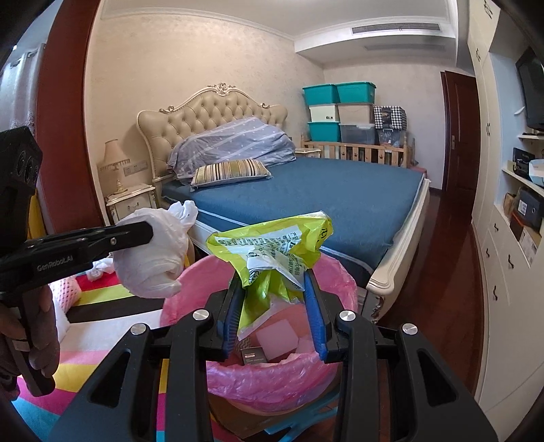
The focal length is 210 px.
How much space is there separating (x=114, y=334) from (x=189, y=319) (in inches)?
9.73

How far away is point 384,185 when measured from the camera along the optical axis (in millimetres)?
1150

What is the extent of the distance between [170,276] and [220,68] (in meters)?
2.77

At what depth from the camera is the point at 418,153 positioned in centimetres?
281.2

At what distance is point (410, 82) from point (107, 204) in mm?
4393

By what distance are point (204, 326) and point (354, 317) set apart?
5.9cm

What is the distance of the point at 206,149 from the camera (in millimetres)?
1657

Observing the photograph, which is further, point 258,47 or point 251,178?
point 258,47

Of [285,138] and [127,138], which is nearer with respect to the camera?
[127,138]

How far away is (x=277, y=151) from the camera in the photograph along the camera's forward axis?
2072mm

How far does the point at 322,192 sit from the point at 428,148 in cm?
301.5

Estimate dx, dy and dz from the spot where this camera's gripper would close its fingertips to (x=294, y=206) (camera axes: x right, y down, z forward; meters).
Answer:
(0.090, -0.119, 0.790)

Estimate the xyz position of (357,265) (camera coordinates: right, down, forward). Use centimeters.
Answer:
(26.6, 12.8, 62.8)

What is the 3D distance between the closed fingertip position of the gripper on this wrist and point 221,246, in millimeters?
41

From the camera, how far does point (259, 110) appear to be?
8.097ft

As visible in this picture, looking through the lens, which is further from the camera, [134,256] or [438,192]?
[438,192]

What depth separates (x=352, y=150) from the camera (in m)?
2.85

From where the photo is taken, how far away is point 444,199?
2.51 metres

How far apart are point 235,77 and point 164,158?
4.694 ft

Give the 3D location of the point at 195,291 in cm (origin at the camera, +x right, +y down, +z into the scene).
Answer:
(-11.7, 9.8, 28.8)

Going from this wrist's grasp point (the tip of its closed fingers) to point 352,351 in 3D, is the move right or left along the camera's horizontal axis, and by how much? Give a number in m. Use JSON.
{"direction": "right", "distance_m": 0.025}

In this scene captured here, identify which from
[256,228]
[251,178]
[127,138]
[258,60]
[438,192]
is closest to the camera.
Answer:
[256,228]

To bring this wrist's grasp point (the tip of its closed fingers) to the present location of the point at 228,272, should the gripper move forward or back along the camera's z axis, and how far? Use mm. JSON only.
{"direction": "forward", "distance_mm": 204}

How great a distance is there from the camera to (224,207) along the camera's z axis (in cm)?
107.3

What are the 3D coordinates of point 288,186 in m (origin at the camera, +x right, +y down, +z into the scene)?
(0.087, -0.225, 1.215)

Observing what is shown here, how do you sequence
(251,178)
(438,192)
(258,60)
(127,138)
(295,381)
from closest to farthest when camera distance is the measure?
1. (295,381)
2. (251,178)
3. (127,138)
4. (258,60)
5. (438,192)

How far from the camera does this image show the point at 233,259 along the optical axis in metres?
0.11
